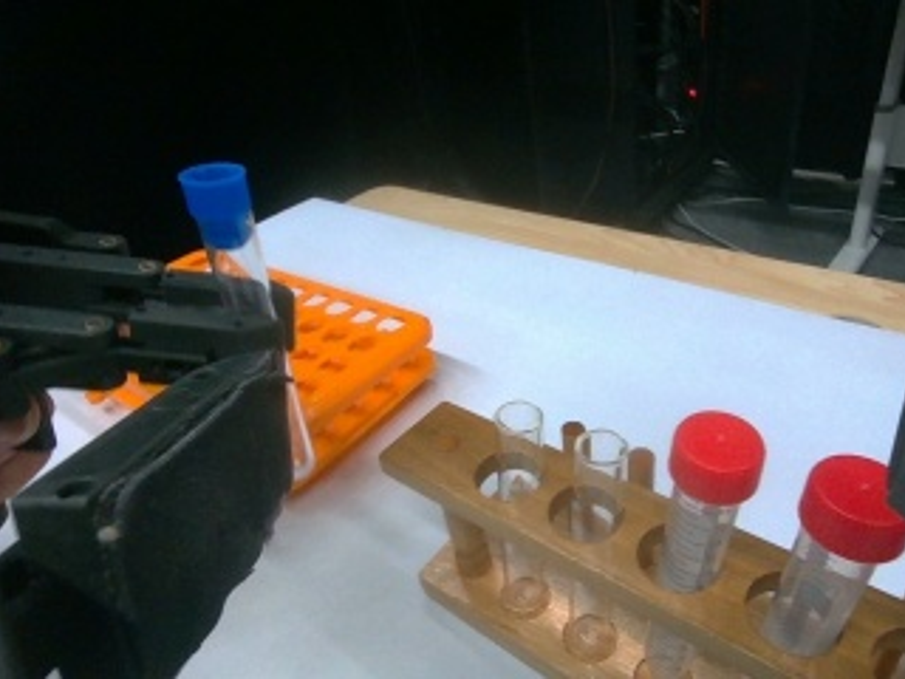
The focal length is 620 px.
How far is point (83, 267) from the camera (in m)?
0.190
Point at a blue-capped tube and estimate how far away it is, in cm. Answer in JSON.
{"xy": [216, 190], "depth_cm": 16.1}
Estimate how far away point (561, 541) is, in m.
0.177
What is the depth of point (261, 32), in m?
1.269
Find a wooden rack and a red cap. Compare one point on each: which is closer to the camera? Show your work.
Wooden rack: at (439, 459), depth ≈ 20.9 cm
Red cap: at (714, 462), depth ≈ 13.5 cm
Depths: 13.5 < 20.9
Closer: red cap
